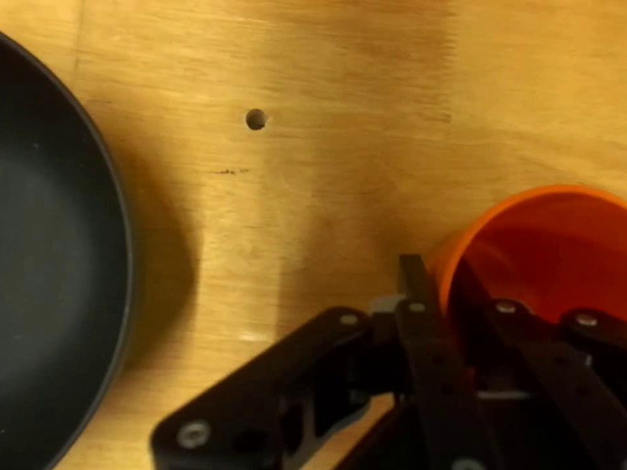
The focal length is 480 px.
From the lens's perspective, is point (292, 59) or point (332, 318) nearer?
point (332, 318)

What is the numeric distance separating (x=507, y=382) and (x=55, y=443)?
0.467ft

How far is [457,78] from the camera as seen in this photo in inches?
8.92

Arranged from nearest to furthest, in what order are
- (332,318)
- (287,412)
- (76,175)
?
(287,412) < (332,318) < (76,175)

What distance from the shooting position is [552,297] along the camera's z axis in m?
0.20

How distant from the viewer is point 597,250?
0.17m

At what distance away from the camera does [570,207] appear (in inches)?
6.18

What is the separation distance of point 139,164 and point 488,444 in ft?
0.65

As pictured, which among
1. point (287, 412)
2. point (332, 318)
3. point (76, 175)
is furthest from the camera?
point (76, 175)

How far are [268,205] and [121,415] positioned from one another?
4.50 inches

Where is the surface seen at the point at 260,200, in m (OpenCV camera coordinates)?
(-0.024, -0.016, 0.224)

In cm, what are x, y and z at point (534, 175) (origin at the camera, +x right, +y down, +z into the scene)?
(10.7, -2.9, 22.4)

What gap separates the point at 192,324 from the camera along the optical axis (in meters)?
0.22

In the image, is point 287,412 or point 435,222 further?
point 435,222

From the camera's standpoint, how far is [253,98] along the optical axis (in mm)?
226

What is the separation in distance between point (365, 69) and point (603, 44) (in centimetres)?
11.9

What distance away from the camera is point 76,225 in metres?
0.22

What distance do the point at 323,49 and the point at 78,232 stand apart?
0.454 feet

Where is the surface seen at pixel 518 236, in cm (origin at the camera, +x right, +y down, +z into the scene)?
(8.8, 0.1, 19.9)

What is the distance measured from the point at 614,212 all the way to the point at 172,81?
0.19 meters

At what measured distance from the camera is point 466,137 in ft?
0.74

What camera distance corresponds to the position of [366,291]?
22.2cm

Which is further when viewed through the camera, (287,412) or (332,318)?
(332,318)
